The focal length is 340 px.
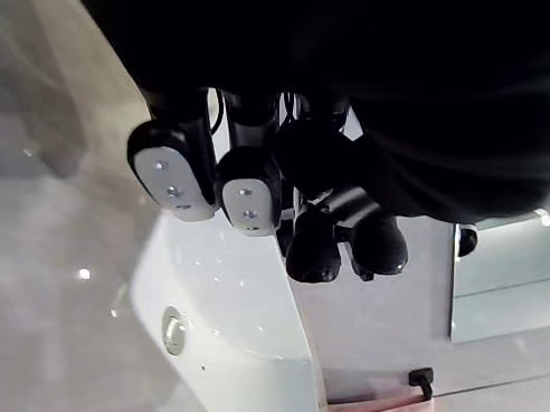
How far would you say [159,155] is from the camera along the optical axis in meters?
0.094

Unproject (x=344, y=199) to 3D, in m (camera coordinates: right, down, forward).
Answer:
(0.020, -0.002, 0.096)

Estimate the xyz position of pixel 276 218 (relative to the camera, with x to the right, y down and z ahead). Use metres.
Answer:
(0.001, 0.004, 0.114)

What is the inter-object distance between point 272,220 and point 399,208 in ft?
0.152

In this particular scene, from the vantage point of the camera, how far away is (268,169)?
0.095 meters

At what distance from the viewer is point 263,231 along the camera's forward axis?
124 millimetres

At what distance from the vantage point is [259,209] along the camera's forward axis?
107 mm

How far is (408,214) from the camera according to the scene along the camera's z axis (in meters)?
0.081

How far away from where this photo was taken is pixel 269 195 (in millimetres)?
100

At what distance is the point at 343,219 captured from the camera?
0.110 metres

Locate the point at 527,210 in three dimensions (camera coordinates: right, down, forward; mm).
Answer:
(49, 1, 62)

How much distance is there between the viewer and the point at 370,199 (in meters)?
0.090

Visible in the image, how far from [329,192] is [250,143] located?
1.01 inches

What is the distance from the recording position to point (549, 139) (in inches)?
1.92
